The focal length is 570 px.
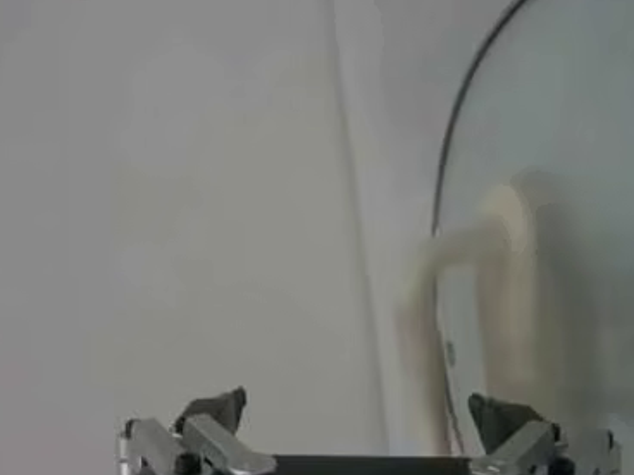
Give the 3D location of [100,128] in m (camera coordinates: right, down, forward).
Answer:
(-0.197, -0.099, 0.530)

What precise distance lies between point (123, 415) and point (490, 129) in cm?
40.0

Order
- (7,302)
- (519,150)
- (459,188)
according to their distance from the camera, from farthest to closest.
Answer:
1. (7,302)
2. (459,188)
3. (519,150)

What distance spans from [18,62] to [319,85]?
10.77 inches

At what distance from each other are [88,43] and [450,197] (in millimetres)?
374

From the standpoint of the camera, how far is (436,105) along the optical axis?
1.200ft

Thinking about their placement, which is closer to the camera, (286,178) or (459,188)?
(459,188)

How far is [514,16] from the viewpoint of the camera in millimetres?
271

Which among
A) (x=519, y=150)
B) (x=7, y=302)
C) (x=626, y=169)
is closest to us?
(x=626, y=169)

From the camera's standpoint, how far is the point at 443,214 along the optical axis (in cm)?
37.5

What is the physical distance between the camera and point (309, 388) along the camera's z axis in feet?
1.746

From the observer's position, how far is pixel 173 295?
524mm

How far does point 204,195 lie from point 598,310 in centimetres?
38.5

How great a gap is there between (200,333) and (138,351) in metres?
0.058

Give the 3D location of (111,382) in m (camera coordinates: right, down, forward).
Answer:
(-0.185, 0.131, 0.509)

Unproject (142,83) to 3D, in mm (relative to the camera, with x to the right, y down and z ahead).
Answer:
(-161, -142, 539)

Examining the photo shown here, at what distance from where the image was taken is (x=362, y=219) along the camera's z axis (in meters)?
0.541

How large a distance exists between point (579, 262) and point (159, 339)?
1.274 feet

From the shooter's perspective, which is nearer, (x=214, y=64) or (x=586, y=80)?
(x=586, y=80)

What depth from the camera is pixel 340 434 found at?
0.531 metres

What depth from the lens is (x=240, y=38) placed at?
1.816ft

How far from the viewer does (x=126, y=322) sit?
1.694 ft

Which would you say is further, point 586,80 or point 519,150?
point 519,150
